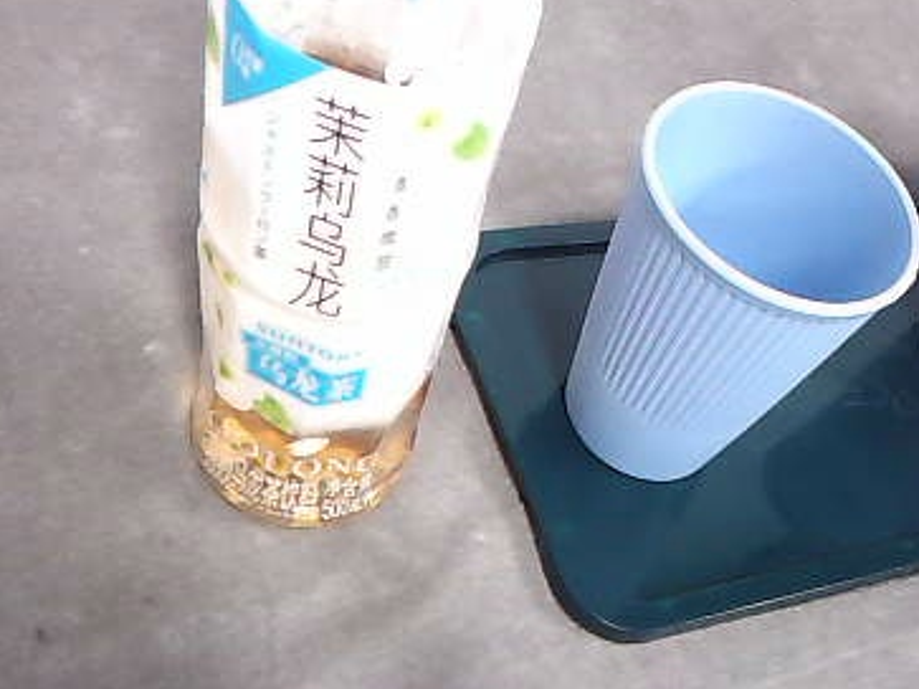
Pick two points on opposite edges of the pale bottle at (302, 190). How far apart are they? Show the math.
Actual size ≈ 6.3 cm
Edge pixels: (201, 187), (487, 198)
Apparent size = sqrt((487 - 201)^2 + (198 - 187)^2) = 286 px
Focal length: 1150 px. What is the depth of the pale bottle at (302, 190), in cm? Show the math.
Distance from the camera = focal length * actual size / apparent size = 1150 * 6.3 / 286 = 25.3 cm
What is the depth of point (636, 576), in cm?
37.3
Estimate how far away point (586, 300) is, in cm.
43.2
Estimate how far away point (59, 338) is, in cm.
36.3
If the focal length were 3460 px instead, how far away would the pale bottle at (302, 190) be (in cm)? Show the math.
Distance from the camera = focal length * actual size / apparent size = 3460 * 6.3 / 286 = 76.2 cm
